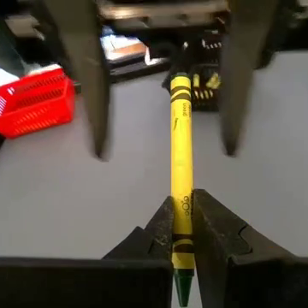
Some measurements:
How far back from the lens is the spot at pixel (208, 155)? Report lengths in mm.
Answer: roughly 351 millimetres
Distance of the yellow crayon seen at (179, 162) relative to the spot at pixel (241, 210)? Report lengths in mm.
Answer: roughly 206 millimetres
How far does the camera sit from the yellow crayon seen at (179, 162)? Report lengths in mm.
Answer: roughly 107 millimetres
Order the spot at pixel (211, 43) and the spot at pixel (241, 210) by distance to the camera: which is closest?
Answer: the spot at pixel (241, 210)
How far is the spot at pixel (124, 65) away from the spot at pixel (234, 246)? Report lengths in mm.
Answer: roughly 540 millimetres
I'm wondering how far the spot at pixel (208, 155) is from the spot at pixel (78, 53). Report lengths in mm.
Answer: roughly 253 millimetres
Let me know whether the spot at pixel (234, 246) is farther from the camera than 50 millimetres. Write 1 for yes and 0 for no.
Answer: 1
